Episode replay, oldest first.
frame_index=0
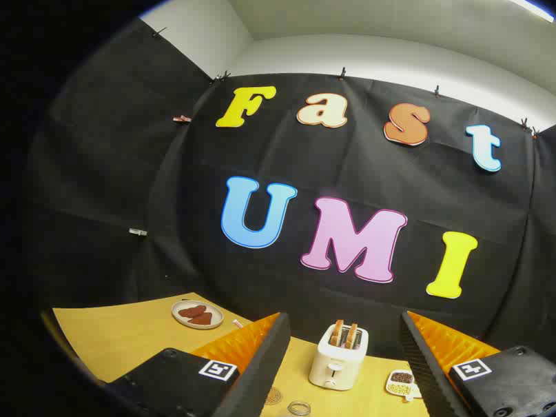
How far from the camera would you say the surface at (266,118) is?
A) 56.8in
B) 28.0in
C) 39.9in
C
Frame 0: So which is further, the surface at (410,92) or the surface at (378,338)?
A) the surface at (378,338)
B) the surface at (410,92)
B
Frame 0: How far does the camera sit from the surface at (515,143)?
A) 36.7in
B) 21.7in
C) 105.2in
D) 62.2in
B
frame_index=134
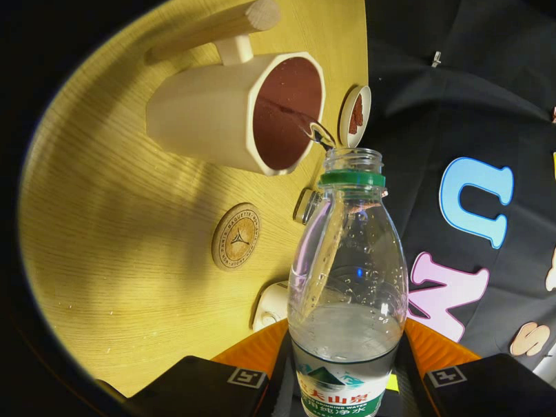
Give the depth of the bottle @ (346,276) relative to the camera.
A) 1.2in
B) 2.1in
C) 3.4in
C
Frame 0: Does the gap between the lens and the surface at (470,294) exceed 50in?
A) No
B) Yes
A
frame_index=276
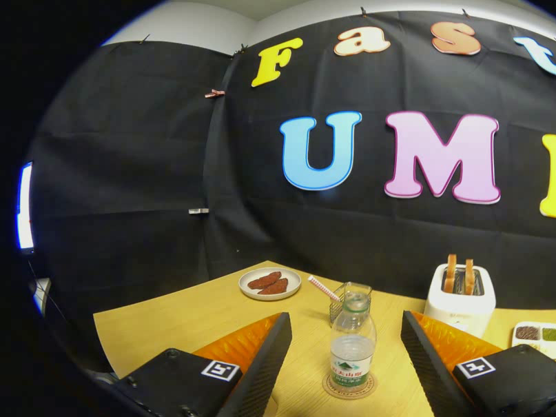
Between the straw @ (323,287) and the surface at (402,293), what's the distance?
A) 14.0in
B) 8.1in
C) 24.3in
A
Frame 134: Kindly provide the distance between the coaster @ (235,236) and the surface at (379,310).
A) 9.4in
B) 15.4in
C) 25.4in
A
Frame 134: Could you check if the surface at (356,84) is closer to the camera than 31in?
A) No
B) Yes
B
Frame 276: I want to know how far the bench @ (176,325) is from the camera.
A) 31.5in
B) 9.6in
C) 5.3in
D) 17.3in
D
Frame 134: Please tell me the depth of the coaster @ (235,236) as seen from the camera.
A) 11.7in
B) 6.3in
A
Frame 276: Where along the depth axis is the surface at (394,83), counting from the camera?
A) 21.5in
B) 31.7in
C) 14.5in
A
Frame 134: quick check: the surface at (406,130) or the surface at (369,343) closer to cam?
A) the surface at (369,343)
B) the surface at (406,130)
A
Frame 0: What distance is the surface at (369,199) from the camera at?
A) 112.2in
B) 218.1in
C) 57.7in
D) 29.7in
D
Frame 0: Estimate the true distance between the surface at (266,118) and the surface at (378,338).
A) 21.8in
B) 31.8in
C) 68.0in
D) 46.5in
D
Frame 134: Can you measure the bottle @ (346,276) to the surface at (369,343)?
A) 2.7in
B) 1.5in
B
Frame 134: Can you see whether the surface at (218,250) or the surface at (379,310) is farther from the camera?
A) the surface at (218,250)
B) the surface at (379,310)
A
